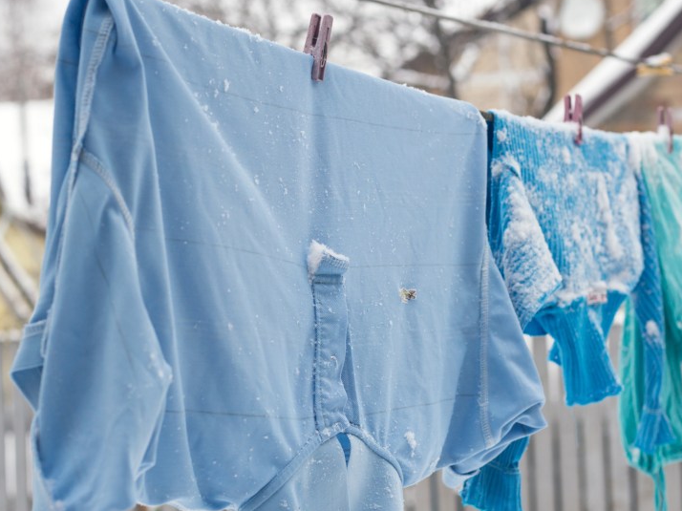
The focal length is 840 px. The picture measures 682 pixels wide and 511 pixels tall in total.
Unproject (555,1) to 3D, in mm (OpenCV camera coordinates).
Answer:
(2129, -2523, 8368)

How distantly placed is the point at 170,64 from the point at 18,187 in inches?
309

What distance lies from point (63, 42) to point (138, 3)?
87 millimetres

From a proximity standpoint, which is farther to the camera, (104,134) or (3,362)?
(3,362)

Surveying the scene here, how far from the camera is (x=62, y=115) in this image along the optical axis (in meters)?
0.80

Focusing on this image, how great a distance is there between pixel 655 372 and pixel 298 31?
492 centimetres

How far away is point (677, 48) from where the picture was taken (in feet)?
16.9

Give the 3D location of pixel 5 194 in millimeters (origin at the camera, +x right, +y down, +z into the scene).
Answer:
(-2859, -521, 7129)

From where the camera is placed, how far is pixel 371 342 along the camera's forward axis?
1.07 meters

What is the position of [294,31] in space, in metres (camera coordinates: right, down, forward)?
(-0.34, -1.65, 6.18)

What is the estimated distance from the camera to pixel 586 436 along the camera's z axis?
323 centimetres

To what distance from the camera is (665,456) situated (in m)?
1.83

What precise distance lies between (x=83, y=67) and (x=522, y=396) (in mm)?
771

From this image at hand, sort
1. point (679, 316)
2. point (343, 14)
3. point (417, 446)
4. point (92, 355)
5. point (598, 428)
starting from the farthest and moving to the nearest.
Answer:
point (343, 14) > point (598, 428) > point (679, 316) > point (417, 446) > point (92, 355)

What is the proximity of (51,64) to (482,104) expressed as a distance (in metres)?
4.45

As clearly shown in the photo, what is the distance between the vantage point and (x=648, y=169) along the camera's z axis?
5.61 feet

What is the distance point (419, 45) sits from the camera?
6207mm

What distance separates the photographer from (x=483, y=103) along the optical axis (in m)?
8.70

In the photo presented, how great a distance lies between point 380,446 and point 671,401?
984 mm

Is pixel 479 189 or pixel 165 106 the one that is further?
pixel 479 189

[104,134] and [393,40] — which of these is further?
[393,40]

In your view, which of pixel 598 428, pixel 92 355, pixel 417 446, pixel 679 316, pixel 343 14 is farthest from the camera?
pixel 343 14

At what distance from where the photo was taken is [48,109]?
8950 mm
